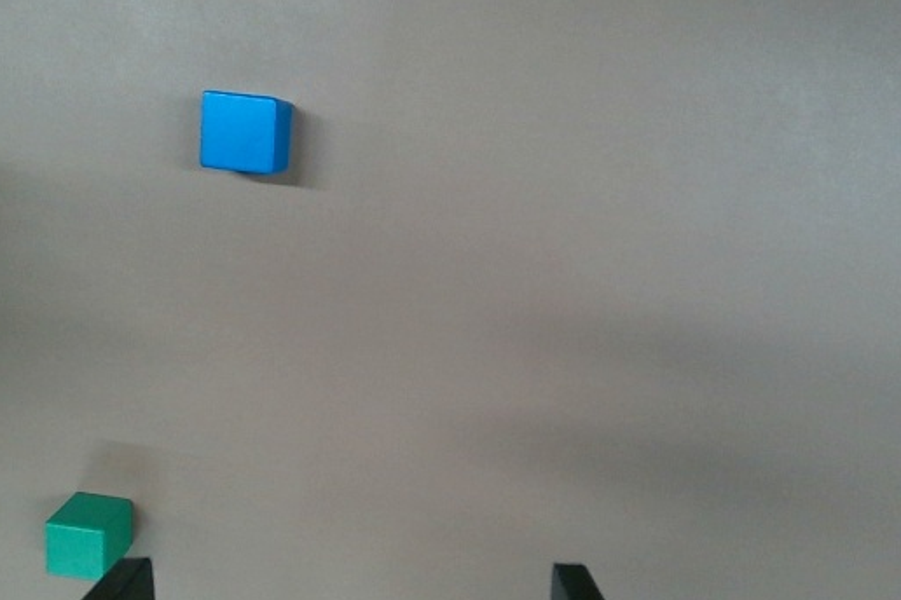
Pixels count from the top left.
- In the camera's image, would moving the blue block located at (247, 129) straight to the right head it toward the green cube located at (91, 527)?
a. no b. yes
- a
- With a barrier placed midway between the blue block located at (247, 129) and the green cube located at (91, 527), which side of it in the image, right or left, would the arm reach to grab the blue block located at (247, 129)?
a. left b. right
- b
